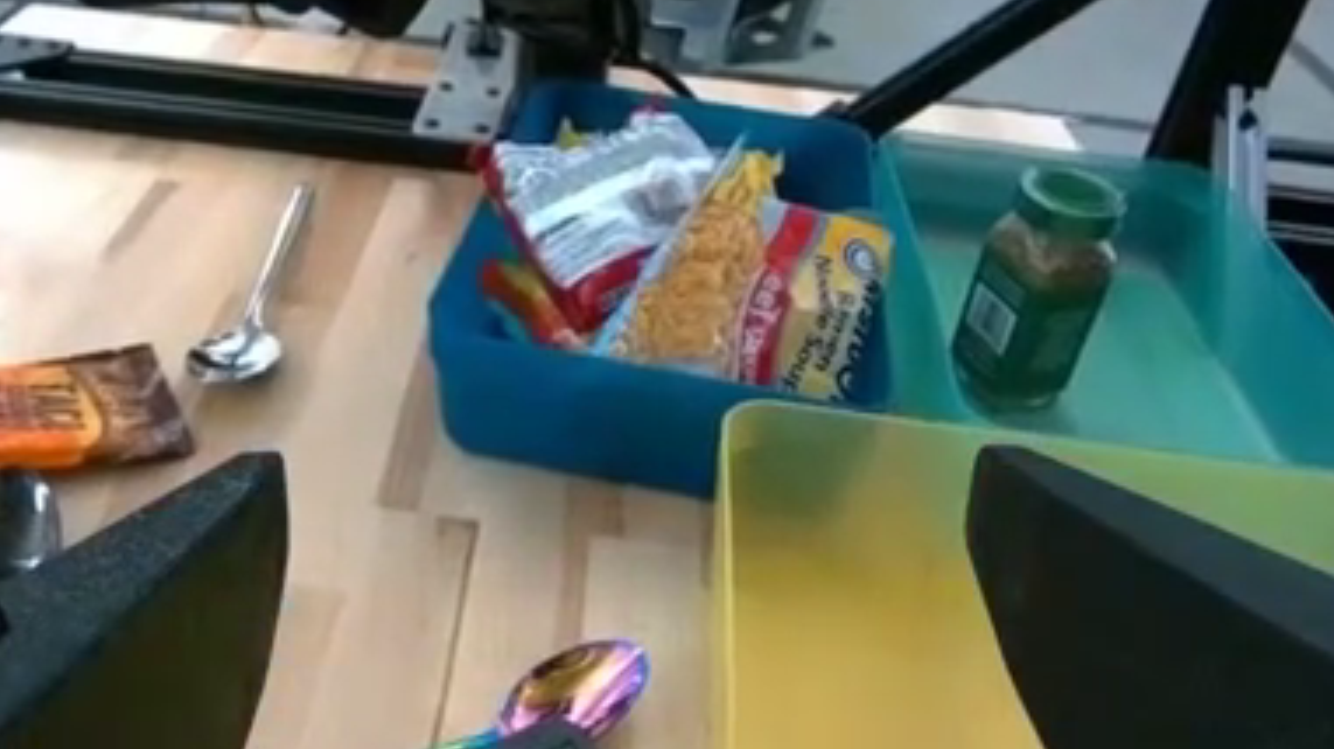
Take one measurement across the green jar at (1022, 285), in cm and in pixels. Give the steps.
Actual size ≈ 5.4 cm
Endpoints: (978, 271), (1098, 311)
Apparent size = √((1098 − 978)² + (311 − 271)²) = 126 px
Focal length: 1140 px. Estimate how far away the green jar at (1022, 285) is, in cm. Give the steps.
Depth = focal length × actual size ÷ apparent size = 1140 × 5.4 ÷ 126 = 48.9 cm
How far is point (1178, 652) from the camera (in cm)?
7.7
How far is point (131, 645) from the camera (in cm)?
7.5
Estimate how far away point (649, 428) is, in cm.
45.1
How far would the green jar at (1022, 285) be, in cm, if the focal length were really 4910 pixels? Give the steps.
Depth = focal length × actual size ÷ apparent size = 4910 × 5.4 ÷ 126 = 210.4 cm
